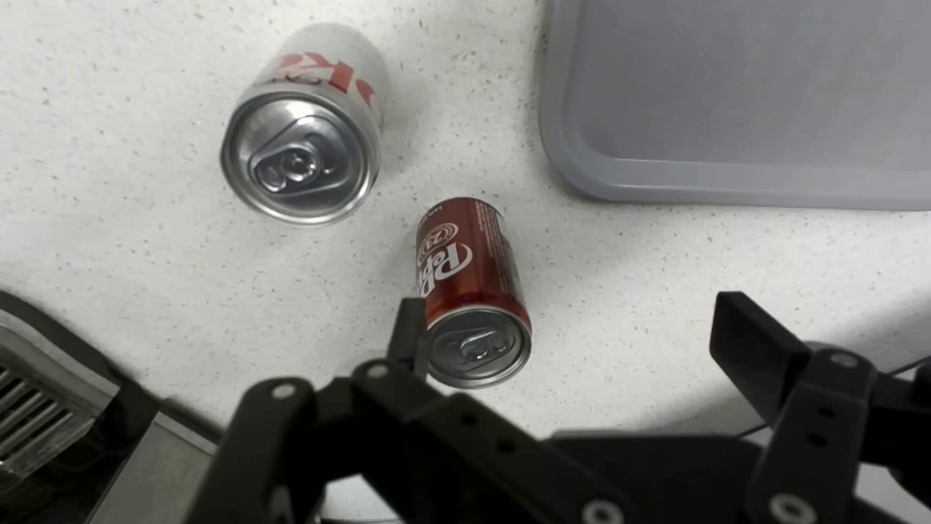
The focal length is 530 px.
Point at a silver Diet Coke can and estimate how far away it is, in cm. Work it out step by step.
Position in the image: (302, 143)
Endpoints: (240, 99), (379, 145)
Apparent span = sqrt((379 - 240)^2 + (145 - 99)^2) = 146 px
True span: about 4.8 cm
Distance = focal length * true span / apparent span = 530 * 4.8 / 146 = 17.4 cm
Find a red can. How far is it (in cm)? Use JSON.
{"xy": [467, 270], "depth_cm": 25.7}
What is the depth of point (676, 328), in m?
0.399
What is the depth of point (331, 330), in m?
0.375
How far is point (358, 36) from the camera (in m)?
0.257
